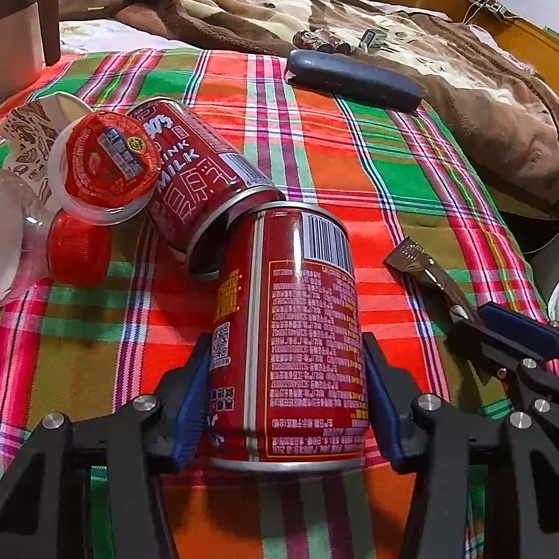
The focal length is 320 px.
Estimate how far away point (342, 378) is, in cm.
8.1
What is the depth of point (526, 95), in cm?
77.2
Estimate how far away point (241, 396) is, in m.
0.08
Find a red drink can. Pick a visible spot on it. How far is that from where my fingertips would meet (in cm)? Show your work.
Where the fingertips would meet: at (288, 340), depth ≈ 13.1 cm
Red drink can: at (287, 401), depth ≈ 7.4 cm
Ahead = object depth - fingertip depth = 7.4 - 13.1 = -5.7 cm
Right of the fingertips ≈ 0.0 cm
Down from the fingertips ≈ 0.1 cm
Distance = sqrt(ahead^2 + right^2 + down^2) = sqrt((-5.7)^2 + 0.0^2 + 0.1^2) = 5.7 cm
